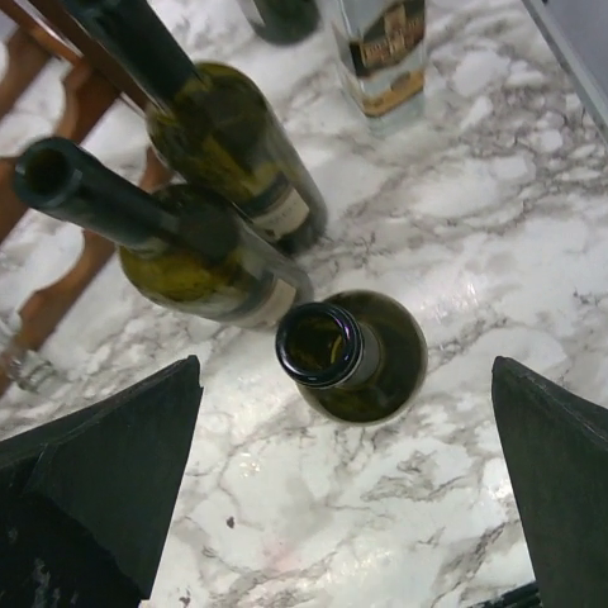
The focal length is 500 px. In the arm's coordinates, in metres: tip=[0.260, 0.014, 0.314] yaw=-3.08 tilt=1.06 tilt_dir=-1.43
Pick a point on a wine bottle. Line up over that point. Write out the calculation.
Wine bottle: at (214, 129)
Where the gripper would land: (352, 375)
Error right in the image ≈ -0.088 m
Error up in the image ≈ 0.139 m
Image right, in the arm's axes = (cos(yaw), sin(yaw)) = (cos(-3.08), sin(-3.08)) = (-0.998, -0.062)
Image up, in the arm's axes = (-sin(yaw), cos(yaw)) = (0.062, -0.998)
Move = error right × image right + error up × image up = -0.088 × (-0.998, -0.062) + 0.139 × (0.062, -0.998) = (0.096, -0.133) m
Target = tip + move = (0.260, 0.014) + (0.096, -0.133) = (0.356, -0.119) m
Length of the move = √(0.096² + (-0.133)²) = 0.164 m
Lined up before moving (within 0.02 m)? 0.164 ≥ 0.02, so no
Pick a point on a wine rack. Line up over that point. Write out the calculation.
Wine rack: at (94, 82)
Where the gripper would land: (352, 375)
Error right in the image ≈ -0.214 m
Error up in the image ≈ 0.225 m
Image right, in the arm's axes = (cos(yaw), sin(yaw)) = (cos(-3.08), sin(-3.08)) = (-0.998, -0.062)
Image up, in the arm's axes = (-sin(yaw), cos(yaw)) = (0.062, -0.998)
Move = error right × image right + error up × image up = -0.214 × (-0.998, -0.062) + 0.225 × (0.062, -0.998) = (0.228, -0.211) m
Target = tip + move = (0.260, 0.014) + (0.228, -0.211) = (0.488, -0.197) m
Length of the move = √(0.228² + (-0.211)²) = 0.311 m
Lined up before moving (within 0.02 m)? 0.311 ≥ 0.02, so no
